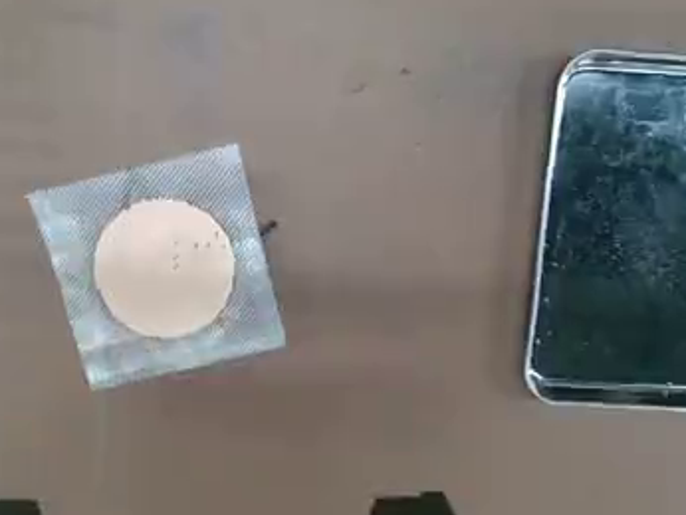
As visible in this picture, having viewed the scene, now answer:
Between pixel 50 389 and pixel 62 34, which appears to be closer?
pixel 62 34

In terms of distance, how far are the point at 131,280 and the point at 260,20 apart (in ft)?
0.728

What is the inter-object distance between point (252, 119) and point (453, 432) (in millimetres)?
290

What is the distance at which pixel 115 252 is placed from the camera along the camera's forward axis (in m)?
0.439

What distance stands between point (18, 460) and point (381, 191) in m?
0.353

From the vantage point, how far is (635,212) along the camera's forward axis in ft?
1.985

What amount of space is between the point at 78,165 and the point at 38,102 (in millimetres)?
53

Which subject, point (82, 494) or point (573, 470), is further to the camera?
point (573, 470)

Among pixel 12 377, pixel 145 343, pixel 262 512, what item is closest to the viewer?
pixel 145 343

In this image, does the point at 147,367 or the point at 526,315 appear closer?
the point at 147,367

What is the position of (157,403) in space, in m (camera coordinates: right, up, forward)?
(-0.145, -0.114, 0.584)

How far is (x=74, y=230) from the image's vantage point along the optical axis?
0.435 m

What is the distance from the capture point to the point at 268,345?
460 mm

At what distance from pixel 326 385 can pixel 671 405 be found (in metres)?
0.267

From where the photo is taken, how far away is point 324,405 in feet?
1.971

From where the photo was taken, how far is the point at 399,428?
0.611 meters

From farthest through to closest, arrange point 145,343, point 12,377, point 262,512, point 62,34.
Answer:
point 262,512 > point 12,377 > point 62,34 > point 145,343

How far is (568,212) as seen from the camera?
598 millimetres

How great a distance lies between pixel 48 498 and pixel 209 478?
13.0cm

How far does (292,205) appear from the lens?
1.879 feet

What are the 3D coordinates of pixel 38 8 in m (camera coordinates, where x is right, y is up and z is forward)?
(-0.218, 0.178, 0.528)

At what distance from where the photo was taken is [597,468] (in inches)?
25.03

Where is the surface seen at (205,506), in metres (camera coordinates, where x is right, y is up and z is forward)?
(-0.111, -0.200, 0.603)
